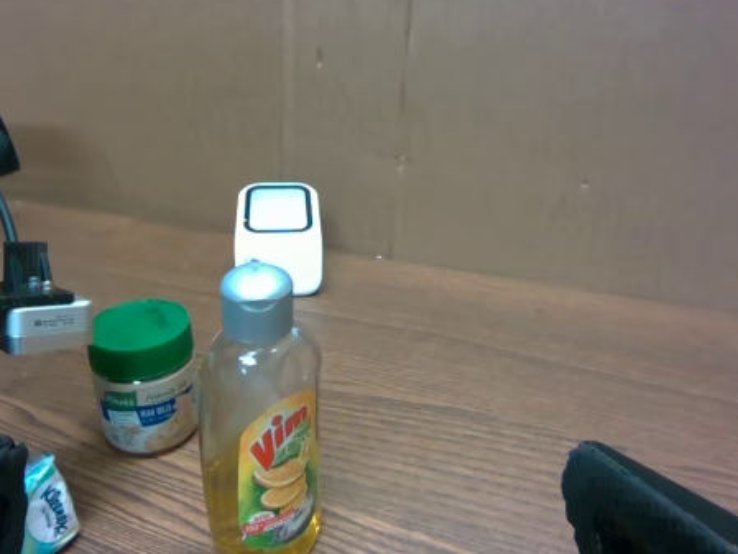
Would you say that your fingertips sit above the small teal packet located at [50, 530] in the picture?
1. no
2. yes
2
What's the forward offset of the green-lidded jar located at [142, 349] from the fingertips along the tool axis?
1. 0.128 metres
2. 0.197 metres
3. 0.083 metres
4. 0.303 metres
2
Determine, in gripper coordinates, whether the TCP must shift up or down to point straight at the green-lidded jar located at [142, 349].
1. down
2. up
1
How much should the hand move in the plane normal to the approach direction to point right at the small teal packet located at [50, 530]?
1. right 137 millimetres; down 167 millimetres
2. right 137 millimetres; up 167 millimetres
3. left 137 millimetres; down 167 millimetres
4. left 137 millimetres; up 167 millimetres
3
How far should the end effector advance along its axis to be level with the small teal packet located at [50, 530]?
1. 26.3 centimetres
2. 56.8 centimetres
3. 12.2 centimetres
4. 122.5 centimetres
3
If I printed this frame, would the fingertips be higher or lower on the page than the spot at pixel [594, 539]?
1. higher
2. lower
1
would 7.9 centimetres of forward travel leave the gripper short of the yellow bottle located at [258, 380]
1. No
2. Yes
2
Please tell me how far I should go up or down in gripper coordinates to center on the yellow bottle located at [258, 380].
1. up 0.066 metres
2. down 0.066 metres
2
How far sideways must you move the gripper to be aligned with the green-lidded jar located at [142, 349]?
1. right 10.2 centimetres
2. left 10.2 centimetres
2
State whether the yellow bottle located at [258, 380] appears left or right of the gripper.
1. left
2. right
1
